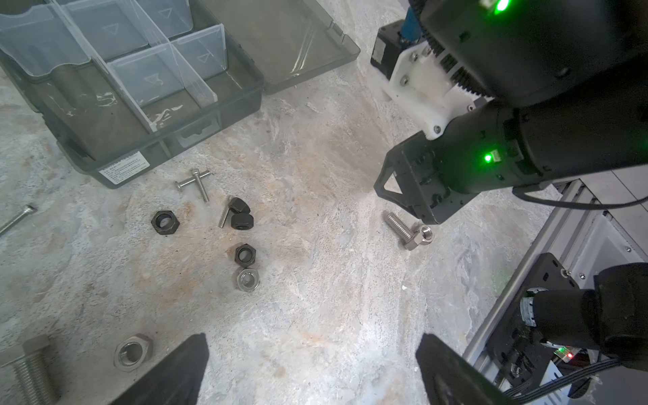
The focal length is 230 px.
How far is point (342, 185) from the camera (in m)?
0.30
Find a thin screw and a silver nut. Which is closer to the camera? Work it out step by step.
Thin screw: pixel (206, 173), depth ≈ 25.2 cm
Silver nut: pixel (133, 350), depth ≈ 19.0 cm
Compare the depths: 19.0 < 25.2
Closer to the camera: silver nut
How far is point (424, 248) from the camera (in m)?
0.30
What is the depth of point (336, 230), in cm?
27.6
